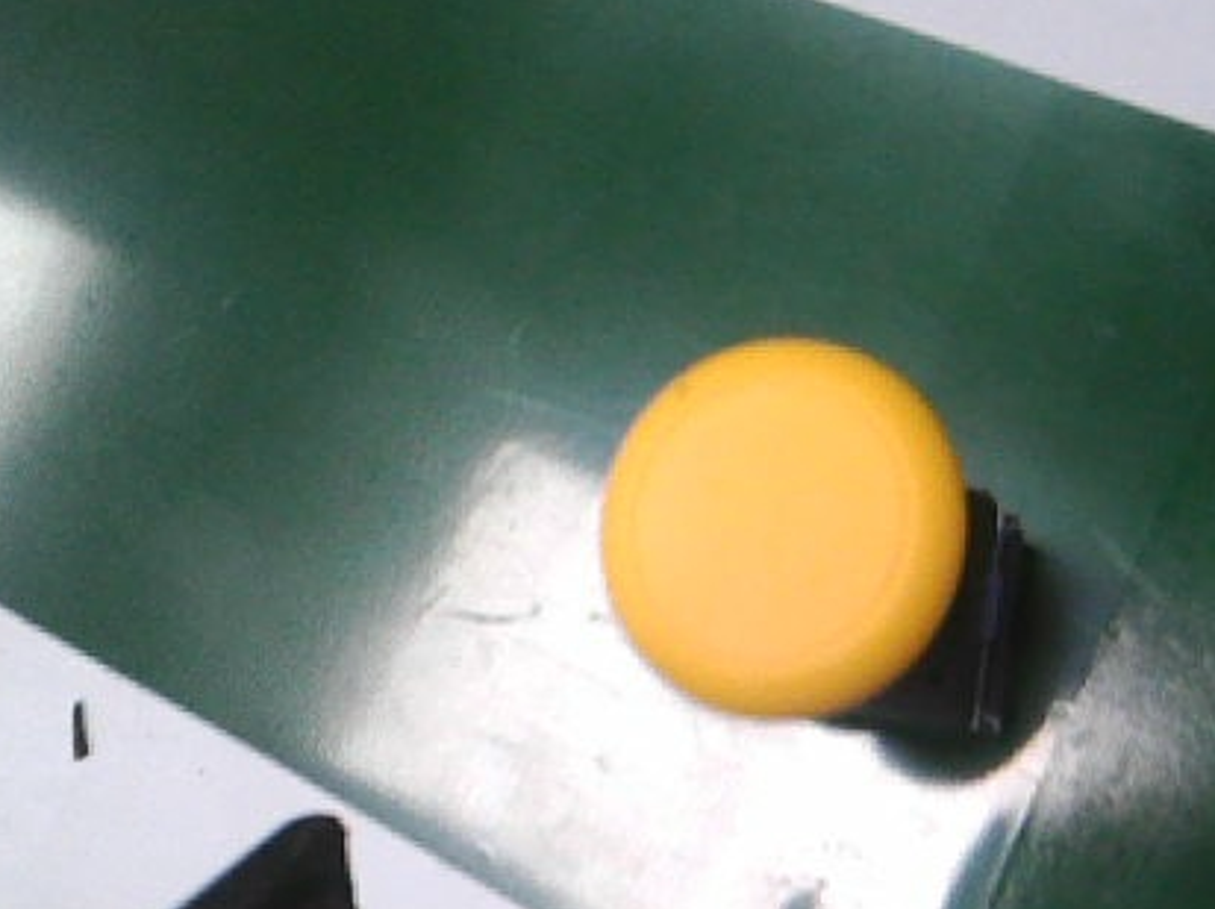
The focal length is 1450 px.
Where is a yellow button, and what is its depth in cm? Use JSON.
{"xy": [786, 492], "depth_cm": 14.0}
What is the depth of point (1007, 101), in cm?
22.5
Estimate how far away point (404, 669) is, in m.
0.230
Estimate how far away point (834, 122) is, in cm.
23.2
